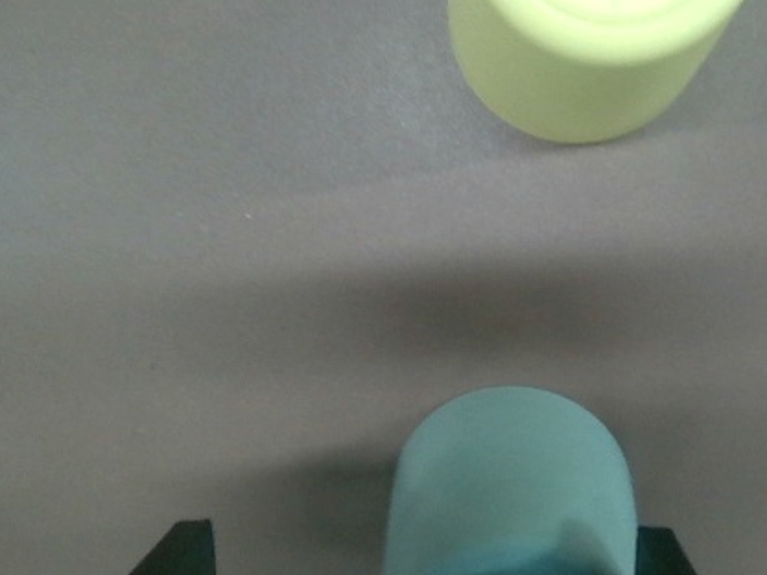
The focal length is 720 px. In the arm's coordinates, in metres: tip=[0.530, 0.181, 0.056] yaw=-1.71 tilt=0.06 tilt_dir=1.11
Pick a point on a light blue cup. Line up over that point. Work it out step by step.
Light blue cup: at (513, 524)
Where the gripper would land: (431, 542)
Offset right in the image ≈ 0.019 m
Offset up in the image ≈ 0.011 m
Image right, in the arm's axes = (cos(yaw), sin(yaw)) = (cos(-1.71), sin(-1.71)) = (-0.139, -0.990)
Image up, in the arm's axes = (-sin(yaw), cos(yaw)) = (0.990, -0.139)
Move = offset right * image right + offset up * image up = 0.019 * (-0.139, -0.990) + 0.011 * (0.990, -0.139) = (0.008, -0.020) m
Goal = tip + move = (0.530, 0.181) + (0.008, -0.020) = (0.538, 0.161) m
Length of the move = sqrt(0.008^2 + (-0.020)^2) = 0.022 m
Already lined up (within 0.02 m)? 0.022 >= 0.02, so no
